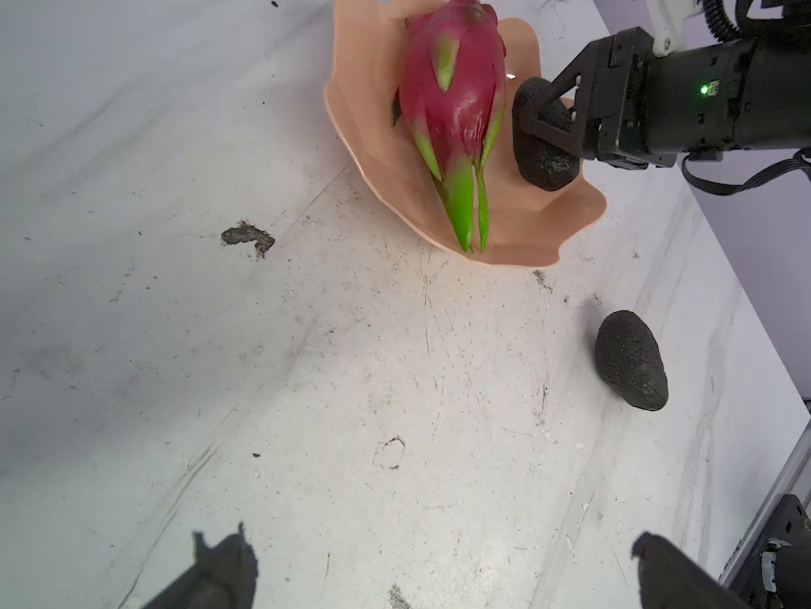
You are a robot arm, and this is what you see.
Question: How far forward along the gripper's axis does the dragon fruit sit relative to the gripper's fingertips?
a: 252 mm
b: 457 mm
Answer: a

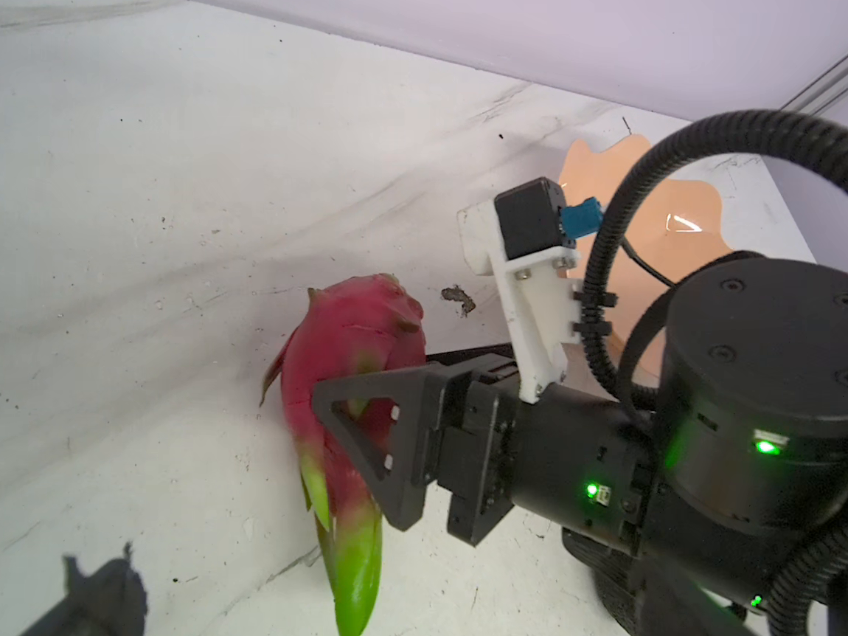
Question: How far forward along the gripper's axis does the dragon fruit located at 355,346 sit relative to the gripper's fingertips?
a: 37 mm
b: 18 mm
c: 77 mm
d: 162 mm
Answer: d

